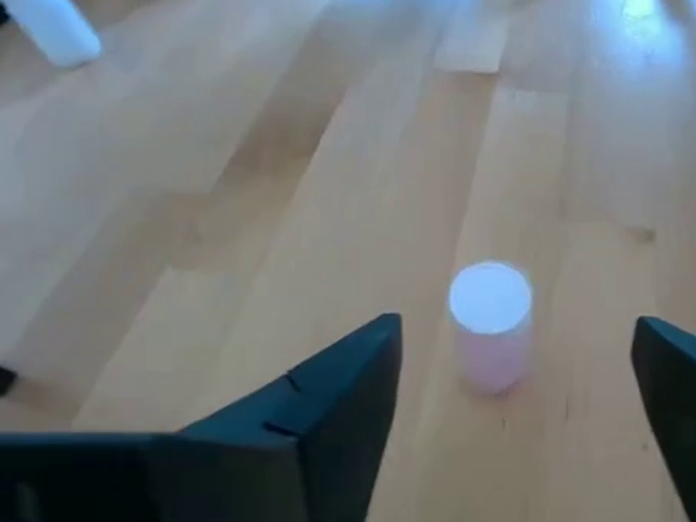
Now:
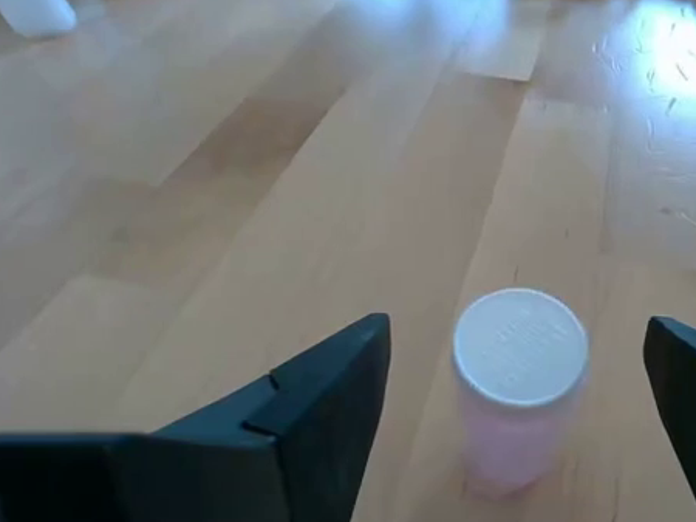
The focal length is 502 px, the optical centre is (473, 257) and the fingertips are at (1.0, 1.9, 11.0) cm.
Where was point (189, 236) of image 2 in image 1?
[242, 231]
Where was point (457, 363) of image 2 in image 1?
[452, 316]
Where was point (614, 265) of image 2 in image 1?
[568, 225]
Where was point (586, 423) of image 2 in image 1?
[548, 348]
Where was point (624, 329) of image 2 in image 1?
[574, 278]
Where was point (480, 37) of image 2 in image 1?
[455, 30]
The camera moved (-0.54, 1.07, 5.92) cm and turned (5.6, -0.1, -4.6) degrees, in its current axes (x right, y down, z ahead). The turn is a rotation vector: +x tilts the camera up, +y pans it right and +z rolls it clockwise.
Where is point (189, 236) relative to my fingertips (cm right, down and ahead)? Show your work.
In image 1: (242, 231)
Lens distortion: small
Corrected for the turn = (242, 231) rotated by (-5.6, 0.1, 4.6) degrees = (244, 262)
Disparity in x = 244 - 189 = 55 px
Pixels from centre = 244 - 473 = -229 px
Depth = (focal length * move right - pixels from centre * move ahead) / disparity = (502 * (-0.54) - (-229) * 5.92) / 55 = (-271.08 - (-1355.68)) / 55 = 1084.6 / 55 = 19.7 cm
Right of the camera = (x - centre x) * depth / focal length = (189 - 473) * 19.7 / 502 = -11.1 cm
Down from the camera = (y - centre y) * depth / focal length = (236 - 257) * 19.7 / 502 = -0.8 cm
Offset = (right, down, depth) - fingertips = (-11.1, -0.8, 19.7) - (1.0, 1.9, 11.0) = (-12.1, -2.7, 8.7) cm
Between the fingers? no
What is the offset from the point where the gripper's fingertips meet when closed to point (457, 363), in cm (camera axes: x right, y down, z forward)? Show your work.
In image 1: (452, 316)
Lens distortion: small, but the point shifts too little to triangulate reliably
Depth ~ 9.6 cm
Right of the camera = (x - centre x) * depth / focal length = (457 - 473) * 9.6 / 502 = -0.3 cm
Down from the camera = (y - centre y) * depth / focal length = (363 - 257) * 9.6 / 502 = 2.0 cm
Offset = (right, down, depth) - fingertips = (-0.3, 2.0, 9.6) - (1.0, 1.9, 11.0) = (-1.3, 0.1, -1.4) cm
Between the fingers? yes
